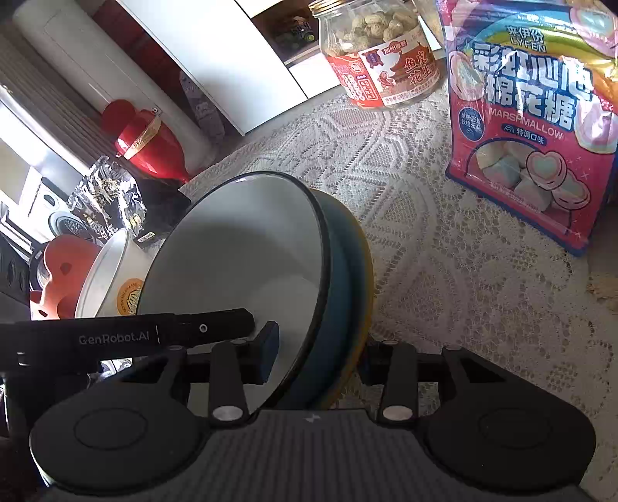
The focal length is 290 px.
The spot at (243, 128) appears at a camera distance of 1.51 metres.
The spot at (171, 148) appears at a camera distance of 1.22 metres.
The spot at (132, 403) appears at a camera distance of 0.05 metres.
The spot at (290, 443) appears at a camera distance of 0.05 metres.
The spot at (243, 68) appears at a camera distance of 1.20 metres.
